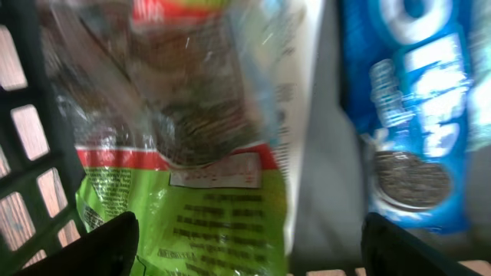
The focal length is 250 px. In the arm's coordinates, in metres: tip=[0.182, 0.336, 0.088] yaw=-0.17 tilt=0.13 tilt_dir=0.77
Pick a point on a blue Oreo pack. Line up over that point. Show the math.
Blue Oreo pack: pixel (406, 35)
Spot straight below the gripper: (243, 227)
Error right in the picture: about 0.070 m
Error up in the picture: about 0.070 m
Picture right, in the arm's axes = (cos(yaw), sin(yaw)) = (cos(-0.17), sin(-0.17)) = (0.986, -0.169)
Picture up, in the arm's axes = (-sin(yaw), cos(yaw)) = (0.169, 0.986)
Move = error right * picture right + error up * picture up = 0.070 * (0.986, -0.169) + 0.070 * (0.169, 0.986) = (0.081, 0.057) m
Goal = tip + move = (0.182, 0.336) + (0.081, 0.057) = (0.263, 0.393) m
Distance to move = sqrt(0.081^2 + 0.057^2) = 0.099 m
Lined up before moving (within 0.02 m)? 0.099 >= 0.02, so no
